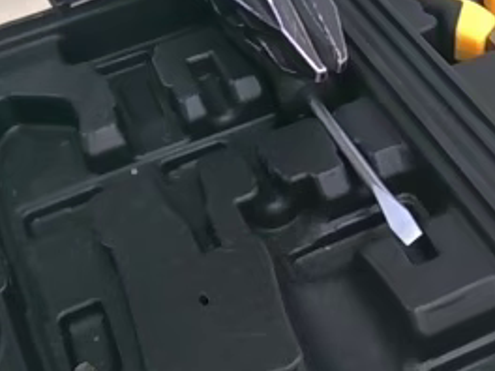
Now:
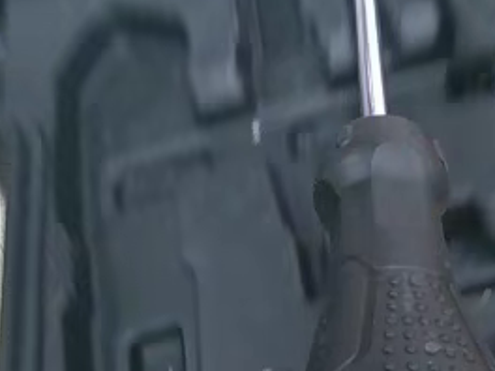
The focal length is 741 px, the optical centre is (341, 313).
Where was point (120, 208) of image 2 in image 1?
[37, 231]
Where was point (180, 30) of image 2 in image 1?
[68, 108]
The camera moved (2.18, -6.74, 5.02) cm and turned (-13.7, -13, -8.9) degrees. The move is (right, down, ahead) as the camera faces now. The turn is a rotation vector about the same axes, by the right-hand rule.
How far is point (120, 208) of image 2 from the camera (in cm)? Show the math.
Match in image 1: (37, 231)
Lens distortion: small
With the camera's turn undone = (37, 231) rotated by (13.7, 13, 8.9) degrees = (237, 20)
Disparity in y = 20 - 208 = -188 px
Pixels from centre = 20 - 313 = -293 px
Depth = (focal length * move down - pixels from centre * move ahead) / disparity = (741 * (-6.74) - (-293) * 5.02) / (-188) = (-4994.34 - (-1470.86)) / (-188) = -3523.48 / (-188) = 18.7 cm
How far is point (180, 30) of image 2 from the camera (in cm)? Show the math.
Match in image 1: (68, 108)
Lens distortion: small
With the camera's turn undone = (68, 108) rotated by (13.7, 13, 8.9) degrees = (279, -114)
Disparity in y = -114 - 30 = -144 px
Pixels from centre = -114 - 313 = -427 px
Depth = (focal length * move down - pixels from centre * move ahead) / disparity = (741 * (-6.74) - (-427) * 5.02) / (-144) = (-4994.34 - (-2143.54)) / (-144) = -2850.8 / (-144) = 19.8 cm
